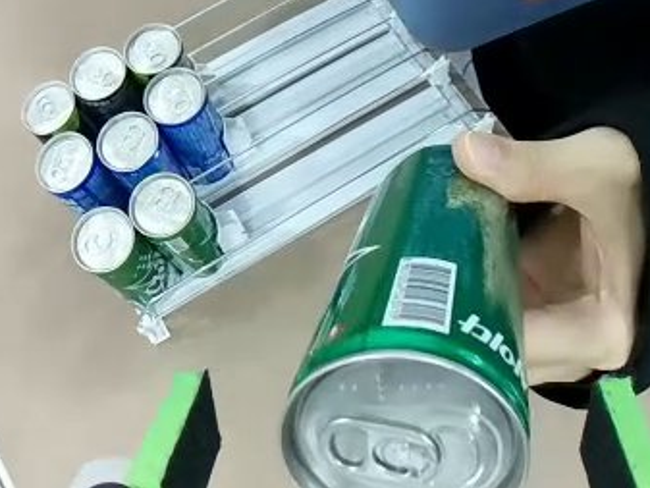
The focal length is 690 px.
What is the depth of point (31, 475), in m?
0.56
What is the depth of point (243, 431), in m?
0.58
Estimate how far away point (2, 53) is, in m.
0.71
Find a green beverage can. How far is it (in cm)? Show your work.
Pixel: (172, 218)
Edge pixels: (158, 245), (202, 201)
Apparent span = sqrt((202 - 158)^2 + (245 - 201)^2) = 62 px
True span: about 4.7 cm
Depth = focal length * true span / apparent span = 690 * 4.7 / 62 = 52.3 cm
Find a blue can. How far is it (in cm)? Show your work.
Pixel: (178, 103)
Edge pixels: (165, 139), (217, 112)
Apparent span = sqrt((217 - 165)^2 + (139 - 112)^2) = 59 px
True span: about 4.8 cm
Depth = focal length * true span / apparent span = 690 * 4.8 / 59 = 56.1 cm
